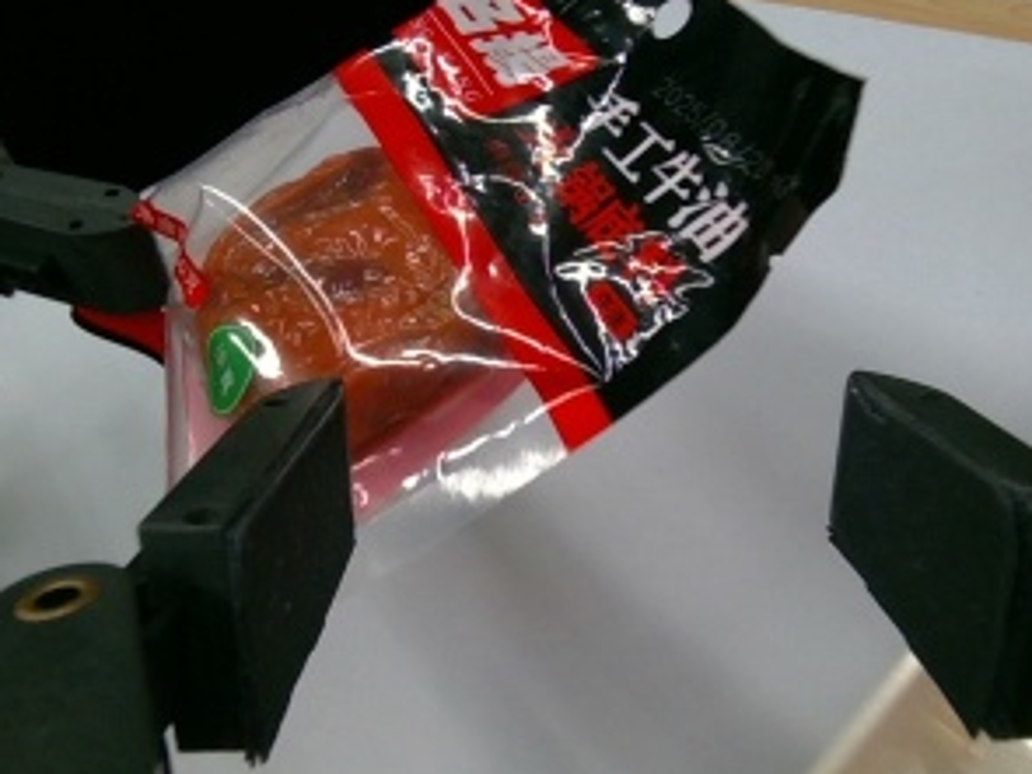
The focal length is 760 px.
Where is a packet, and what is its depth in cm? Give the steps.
Location: (477, 236)
Endpoints: (169, 457), (766, 35)
Apparent span = √((766 - 169)² + (457 - 35)²) = 731 px
Actual span ≈ 13.4 cm
Depth = focal length · actual span / apparent span = 760 · 13.4 / 731 = 13.9 cm
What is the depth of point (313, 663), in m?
0.233
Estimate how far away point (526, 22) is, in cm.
14.6
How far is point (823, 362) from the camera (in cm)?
25.6
